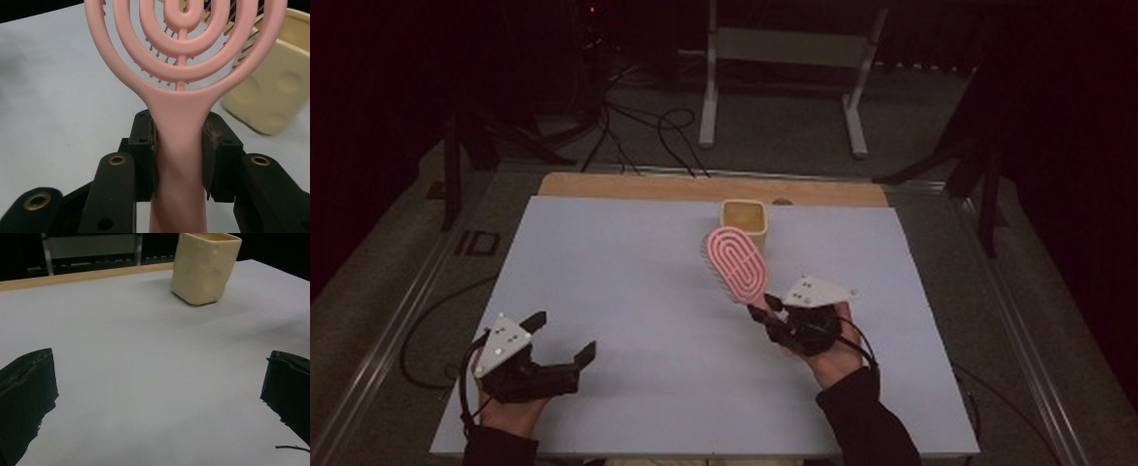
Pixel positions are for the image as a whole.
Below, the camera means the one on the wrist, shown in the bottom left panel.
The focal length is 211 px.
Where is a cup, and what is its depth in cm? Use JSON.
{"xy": [204, 266], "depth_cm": 33.2}
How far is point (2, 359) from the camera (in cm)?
24.7
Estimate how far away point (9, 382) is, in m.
0.065
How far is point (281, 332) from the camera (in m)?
0.342
